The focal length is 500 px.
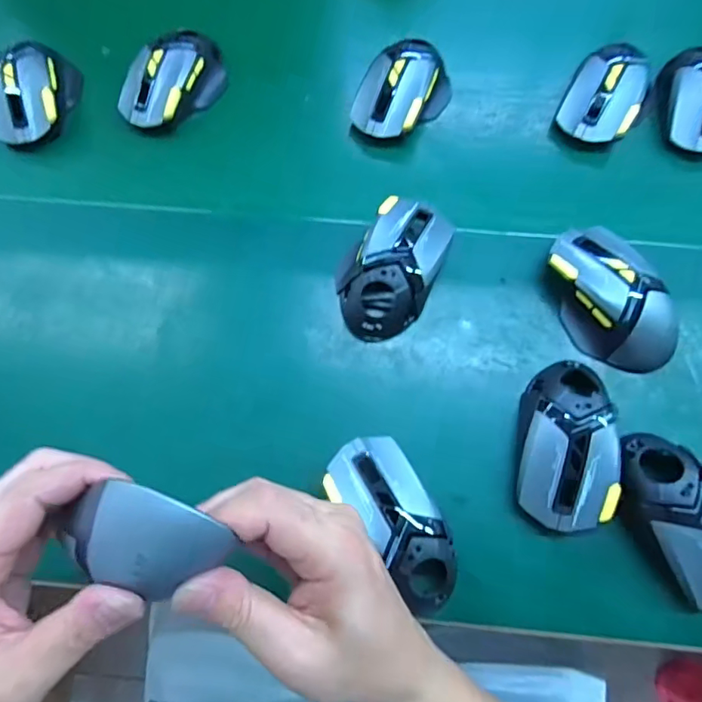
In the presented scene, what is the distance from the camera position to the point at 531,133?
1.515 ft

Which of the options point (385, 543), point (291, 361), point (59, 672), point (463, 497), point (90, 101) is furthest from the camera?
point (90, 101)

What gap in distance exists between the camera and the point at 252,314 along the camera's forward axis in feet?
1.322

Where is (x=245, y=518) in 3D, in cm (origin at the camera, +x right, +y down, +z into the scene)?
(-4.4, 7.1, 21.1)

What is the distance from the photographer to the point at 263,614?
21.9 cm

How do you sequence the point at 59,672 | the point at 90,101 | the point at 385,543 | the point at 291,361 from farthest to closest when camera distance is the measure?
the point at 90,101 > the point at 291,361 > the point at 385,543 > the point at 59,672

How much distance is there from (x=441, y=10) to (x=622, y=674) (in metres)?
1.191

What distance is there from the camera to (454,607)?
1.115 feet

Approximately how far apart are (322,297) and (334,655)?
0.840 feet

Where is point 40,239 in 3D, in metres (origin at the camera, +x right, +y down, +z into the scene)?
(-0.262, -0.094, 0.424)

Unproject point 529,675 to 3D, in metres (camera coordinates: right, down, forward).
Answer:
(0.143, 0.261, 0.403)

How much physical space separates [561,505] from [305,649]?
0.205m

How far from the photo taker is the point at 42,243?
1.388ft

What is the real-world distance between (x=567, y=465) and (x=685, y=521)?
3.05 inches

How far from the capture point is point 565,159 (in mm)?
461

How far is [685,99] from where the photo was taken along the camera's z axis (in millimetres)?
444

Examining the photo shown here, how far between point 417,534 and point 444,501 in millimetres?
46

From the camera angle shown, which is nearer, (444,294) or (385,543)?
(385,543)

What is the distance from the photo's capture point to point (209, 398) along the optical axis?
0.395 m

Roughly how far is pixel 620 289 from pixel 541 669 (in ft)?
0.999

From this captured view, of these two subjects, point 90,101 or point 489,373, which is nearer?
point 489,373

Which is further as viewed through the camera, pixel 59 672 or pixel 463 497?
pixel 463 497

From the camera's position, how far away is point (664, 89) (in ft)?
1.518
